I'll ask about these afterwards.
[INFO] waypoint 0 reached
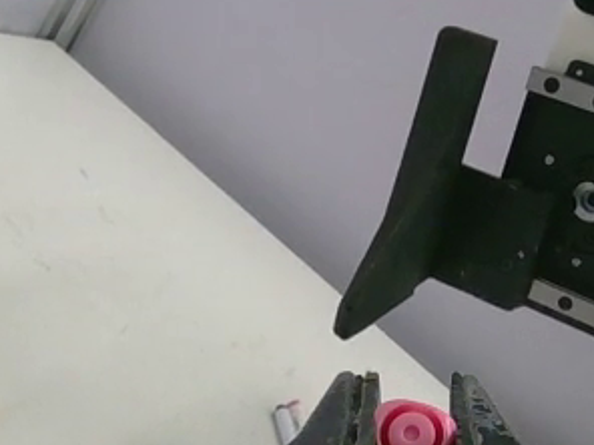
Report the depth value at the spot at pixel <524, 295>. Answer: 306 millimetres
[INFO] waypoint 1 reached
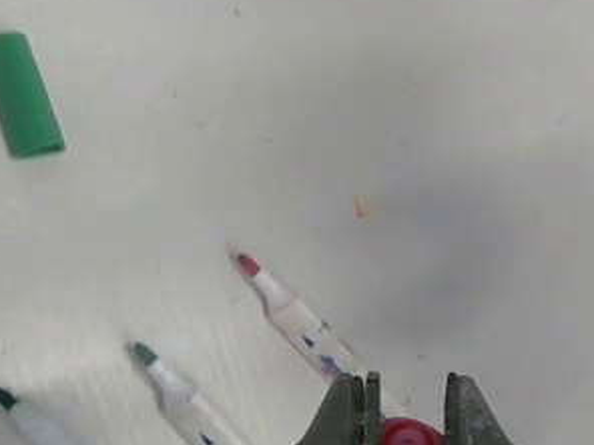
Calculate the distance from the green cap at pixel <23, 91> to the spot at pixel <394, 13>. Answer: 147 millimetres
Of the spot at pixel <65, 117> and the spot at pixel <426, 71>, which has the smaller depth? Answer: The spot at pixel <65, 117>
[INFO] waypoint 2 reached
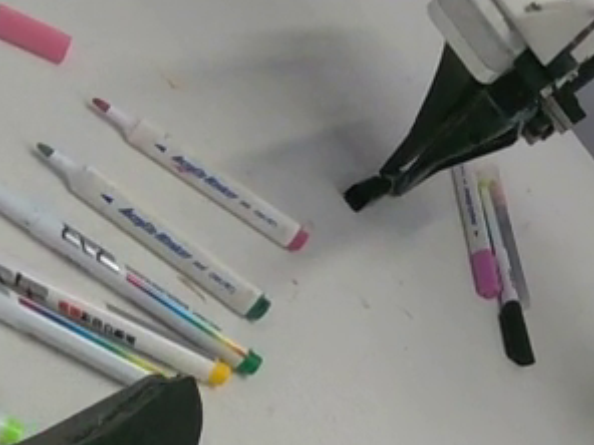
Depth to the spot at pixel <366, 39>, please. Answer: 563 millimetres
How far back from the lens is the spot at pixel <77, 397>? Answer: 279 millimetres
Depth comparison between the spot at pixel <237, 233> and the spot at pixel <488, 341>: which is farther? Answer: The spot at pixel <488, 341>
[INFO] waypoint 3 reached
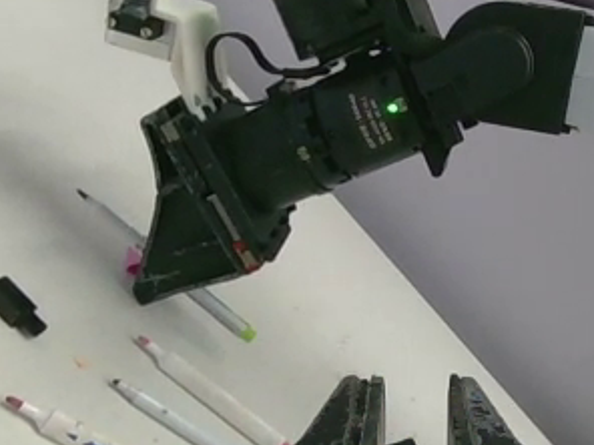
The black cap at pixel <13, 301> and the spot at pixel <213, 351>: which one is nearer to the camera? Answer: The black cap at pixel <13, 301>
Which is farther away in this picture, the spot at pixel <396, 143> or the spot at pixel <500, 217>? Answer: The spot at pixel <500, 217>
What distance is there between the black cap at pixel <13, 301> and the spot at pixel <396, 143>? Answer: 209 millimetres
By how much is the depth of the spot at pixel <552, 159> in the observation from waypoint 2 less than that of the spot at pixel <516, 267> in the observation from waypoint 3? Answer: 129 millimetres
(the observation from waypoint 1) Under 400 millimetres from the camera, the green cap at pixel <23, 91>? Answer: Yes
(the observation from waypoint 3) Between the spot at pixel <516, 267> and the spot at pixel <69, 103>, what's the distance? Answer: 433 millimetres
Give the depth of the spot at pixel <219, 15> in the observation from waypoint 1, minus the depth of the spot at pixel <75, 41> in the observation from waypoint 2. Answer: -123 millimetres
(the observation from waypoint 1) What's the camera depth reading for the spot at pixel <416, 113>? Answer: 303 millimetres
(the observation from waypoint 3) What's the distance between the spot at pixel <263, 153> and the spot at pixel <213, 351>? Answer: 146 millimetres
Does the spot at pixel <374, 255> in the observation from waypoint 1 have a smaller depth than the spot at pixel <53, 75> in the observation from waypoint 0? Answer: Yes
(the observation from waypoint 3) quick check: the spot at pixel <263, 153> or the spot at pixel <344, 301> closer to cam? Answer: The spot at pixel <263, 153>
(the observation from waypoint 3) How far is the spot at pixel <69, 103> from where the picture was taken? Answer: 608 millimetres
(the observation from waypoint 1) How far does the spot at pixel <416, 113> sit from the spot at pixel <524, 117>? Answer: 64 millimetres
